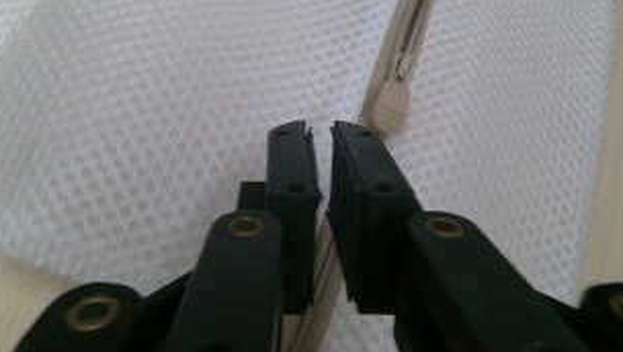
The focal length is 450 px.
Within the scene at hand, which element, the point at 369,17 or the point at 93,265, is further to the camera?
the point at 369,17

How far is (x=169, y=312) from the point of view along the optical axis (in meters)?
0.069

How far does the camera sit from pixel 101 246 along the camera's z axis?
0.123 m

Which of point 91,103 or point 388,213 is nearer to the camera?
point 388,213

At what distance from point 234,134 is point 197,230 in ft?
0.104

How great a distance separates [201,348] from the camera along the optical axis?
2.02 inches

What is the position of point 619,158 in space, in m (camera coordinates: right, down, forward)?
(0.113, -0.007, 0.168)

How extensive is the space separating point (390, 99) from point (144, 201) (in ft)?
0.286

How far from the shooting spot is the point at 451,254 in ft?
0.226

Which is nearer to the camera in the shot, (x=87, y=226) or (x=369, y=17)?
(x=87, y=226)

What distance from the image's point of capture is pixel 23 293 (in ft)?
0.381

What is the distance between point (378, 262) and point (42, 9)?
13.4cm

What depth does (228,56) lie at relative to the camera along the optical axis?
147mm

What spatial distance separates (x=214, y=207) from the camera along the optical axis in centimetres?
13.2

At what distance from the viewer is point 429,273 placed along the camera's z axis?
68mm

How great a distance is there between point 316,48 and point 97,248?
9.6 cm

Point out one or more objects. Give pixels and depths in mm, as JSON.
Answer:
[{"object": "beige zipper tape", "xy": [402, 48], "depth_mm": 162}]

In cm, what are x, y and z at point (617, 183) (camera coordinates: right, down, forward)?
(11.0, 0.2, 16.5)
